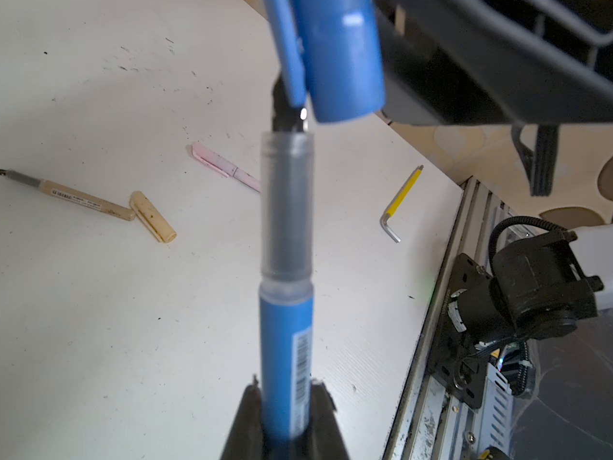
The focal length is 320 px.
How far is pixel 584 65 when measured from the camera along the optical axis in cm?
6.4

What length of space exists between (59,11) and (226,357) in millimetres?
462

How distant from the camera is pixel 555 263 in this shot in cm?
33.1

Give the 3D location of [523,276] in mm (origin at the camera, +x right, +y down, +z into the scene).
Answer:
(218, 44, 343)

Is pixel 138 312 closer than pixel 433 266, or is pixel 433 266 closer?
pixel 138 312

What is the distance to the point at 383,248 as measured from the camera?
445 millimetres

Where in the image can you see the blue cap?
[338, 32]

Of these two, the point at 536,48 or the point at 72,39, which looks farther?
the point at 72,39

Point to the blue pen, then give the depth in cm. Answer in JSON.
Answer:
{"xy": [284, 332], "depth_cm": 6.4}

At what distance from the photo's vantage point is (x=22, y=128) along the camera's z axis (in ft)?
0.981

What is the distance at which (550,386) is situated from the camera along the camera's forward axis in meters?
0.455

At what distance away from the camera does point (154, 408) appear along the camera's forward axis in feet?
0.810

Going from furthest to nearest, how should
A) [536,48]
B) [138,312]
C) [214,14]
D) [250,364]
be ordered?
[214,14]
[250,364]
[138,312]
[536,48]

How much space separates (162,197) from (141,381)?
0.168 m

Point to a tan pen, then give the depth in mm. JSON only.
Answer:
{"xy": [73, 195], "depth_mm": 288}

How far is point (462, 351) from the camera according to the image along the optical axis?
1.309 ft

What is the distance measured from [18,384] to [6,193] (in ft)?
0.508

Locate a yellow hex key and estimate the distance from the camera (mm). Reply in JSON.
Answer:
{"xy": [397, 202], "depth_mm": 499}

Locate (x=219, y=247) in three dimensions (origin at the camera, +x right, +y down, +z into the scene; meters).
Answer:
(-0.093, 0.017, 0.336)

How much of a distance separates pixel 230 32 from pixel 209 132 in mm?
237

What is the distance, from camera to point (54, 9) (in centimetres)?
38.8
